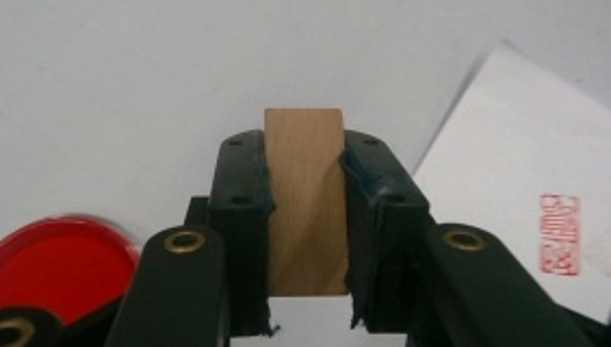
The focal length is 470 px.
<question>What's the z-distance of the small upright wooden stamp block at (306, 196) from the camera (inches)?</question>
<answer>Around 3.7 in</answer>
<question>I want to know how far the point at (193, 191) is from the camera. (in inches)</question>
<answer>Around 7.8 in</answer>
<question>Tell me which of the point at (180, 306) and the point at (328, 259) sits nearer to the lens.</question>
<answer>The point at (180, 306)</answer>
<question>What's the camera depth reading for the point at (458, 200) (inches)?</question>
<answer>Around 7.6 in</answer>
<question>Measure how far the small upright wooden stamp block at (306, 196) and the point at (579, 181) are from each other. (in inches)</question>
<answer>Around 5.9 in</answer>
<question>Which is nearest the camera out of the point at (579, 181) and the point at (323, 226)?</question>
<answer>The point at (323, 226)</answer>
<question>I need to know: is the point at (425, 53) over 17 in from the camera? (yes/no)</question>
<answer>No</answer>
